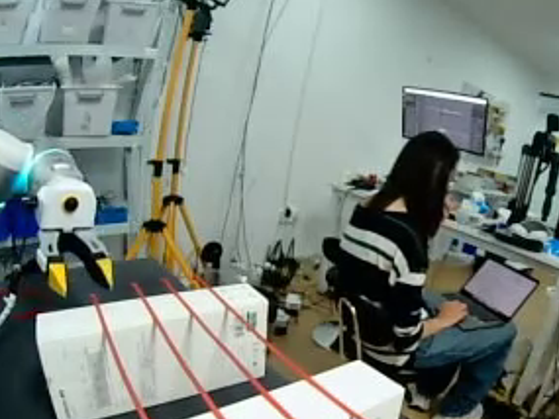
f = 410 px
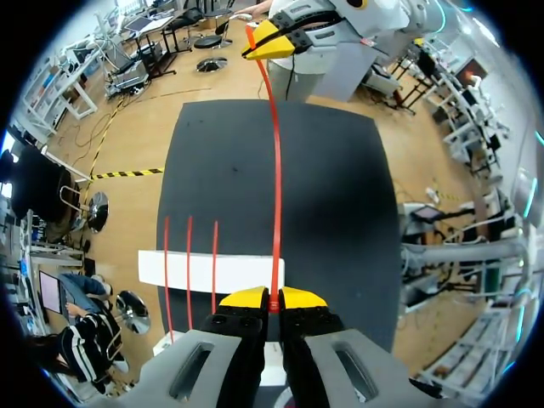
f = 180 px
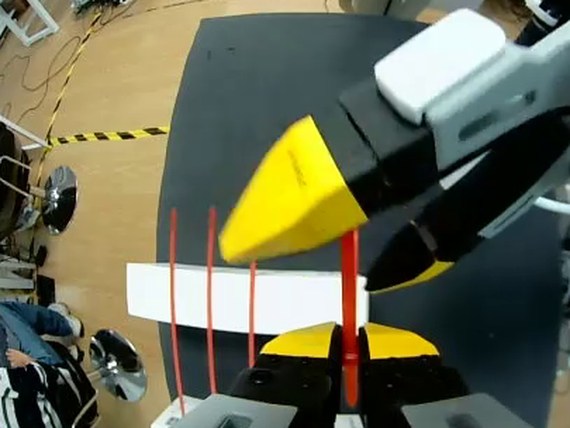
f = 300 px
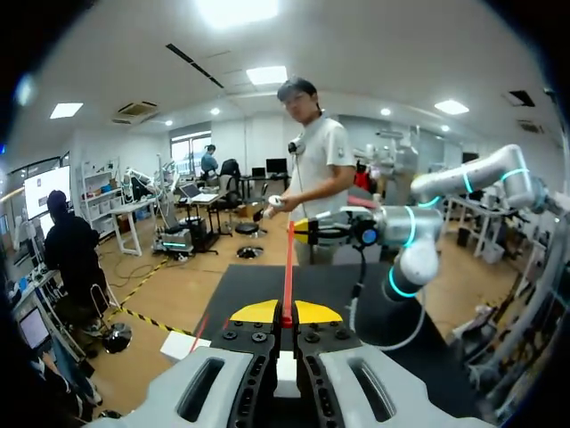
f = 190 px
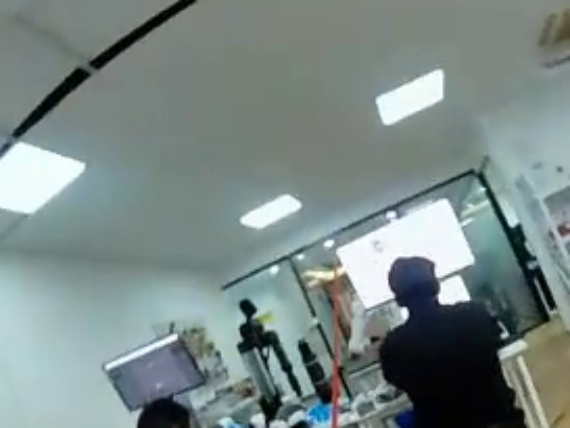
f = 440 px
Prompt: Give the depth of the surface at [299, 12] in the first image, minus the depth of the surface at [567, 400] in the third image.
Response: 1.93 m

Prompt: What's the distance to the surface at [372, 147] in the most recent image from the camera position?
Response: 4.21 m

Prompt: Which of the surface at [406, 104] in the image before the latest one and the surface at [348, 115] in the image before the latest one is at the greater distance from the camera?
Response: the surface at [348, 115] in the image before the latest one

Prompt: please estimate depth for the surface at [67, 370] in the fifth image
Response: 3.02 m

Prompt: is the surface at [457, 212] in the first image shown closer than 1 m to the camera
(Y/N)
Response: N

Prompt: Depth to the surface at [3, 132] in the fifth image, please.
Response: 1.93 m

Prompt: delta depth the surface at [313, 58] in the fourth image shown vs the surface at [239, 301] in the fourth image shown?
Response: 1.29 m

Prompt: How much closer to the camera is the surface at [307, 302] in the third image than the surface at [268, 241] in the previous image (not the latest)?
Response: 2.55 m

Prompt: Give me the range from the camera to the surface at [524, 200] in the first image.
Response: 3.42 m

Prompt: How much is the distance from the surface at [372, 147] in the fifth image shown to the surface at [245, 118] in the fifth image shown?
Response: 1.65 m

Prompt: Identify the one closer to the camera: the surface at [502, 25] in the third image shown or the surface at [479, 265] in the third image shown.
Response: the surface at [479, 265] in the third image shown

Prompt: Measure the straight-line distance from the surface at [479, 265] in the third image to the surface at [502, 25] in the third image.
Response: 1.92 m

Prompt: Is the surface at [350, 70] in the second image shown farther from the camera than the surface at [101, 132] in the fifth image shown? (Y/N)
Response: N

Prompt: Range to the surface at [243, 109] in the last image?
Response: 2.88 m

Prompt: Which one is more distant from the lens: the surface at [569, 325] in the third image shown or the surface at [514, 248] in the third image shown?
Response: the surface at [569, 325] in the third image shown

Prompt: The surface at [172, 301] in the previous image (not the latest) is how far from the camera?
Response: 1.47 m

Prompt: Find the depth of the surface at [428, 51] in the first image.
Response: 3.62 m

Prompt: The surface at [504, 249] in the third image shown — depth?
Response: 0.38 m

